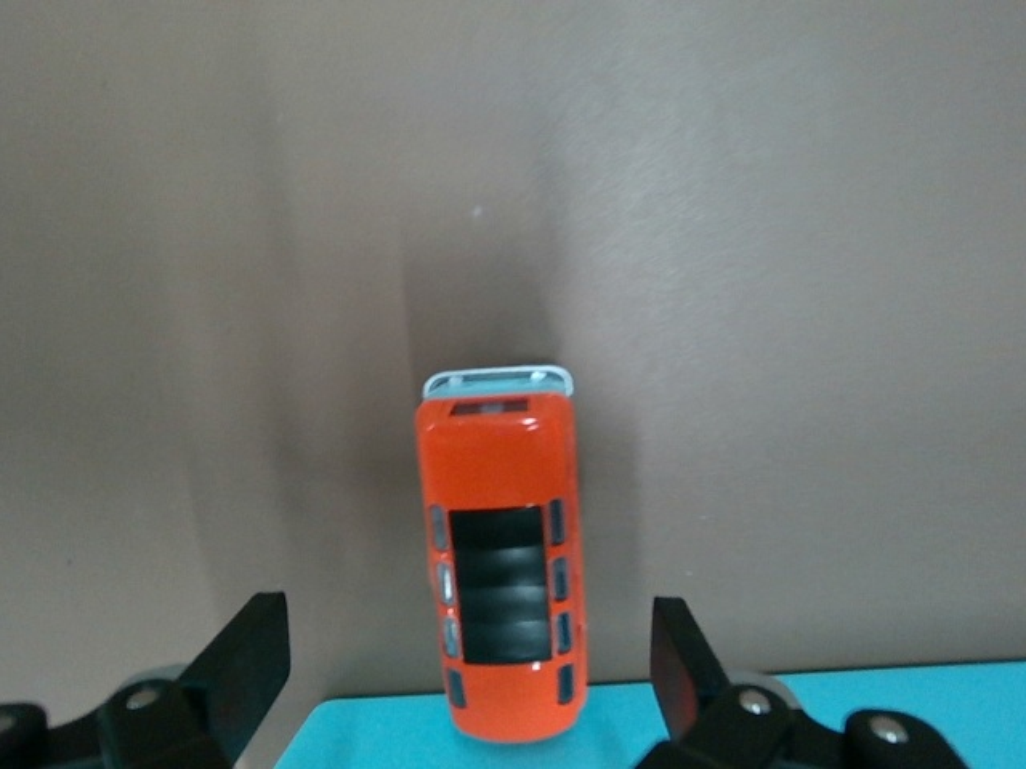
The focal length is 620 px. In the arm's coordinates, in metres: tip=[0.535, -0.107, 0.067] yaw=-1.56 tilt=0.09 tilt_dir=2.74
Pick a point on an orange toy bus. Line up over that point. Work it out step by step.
Orange toy bus: pixel (497, 447)
Spot straight below the gripper: (480, 587)
Error right in the picture ≈ 0.005 m
Error up in the picture ≈ 0.041 m
Picture right, in the arm's axes = (cos(yaw), sin(yaw)) = (cos(-1.56), sin(-1.56)) = (0.011, -1.000)
Picture up, in the arm's axes = (-sin(yaw), cos(yaw)) = (1.000, 0.011)
Move = error right * picture right + error up * picture up = 0.005 * (0.011, -1.000) + 0.041 * (1.000, 0.011) = (0.041, -0.005) m
Target = tip + move = (0.535, -0.107) + (0.041, -0.005) = (0.576, -0.112) m
Length of the move = sqrt(0.041^2 + (-0.005)^2) = 0.041 m
Lined up already (within 0.02 m)? 0.041 >= 0.02, so no
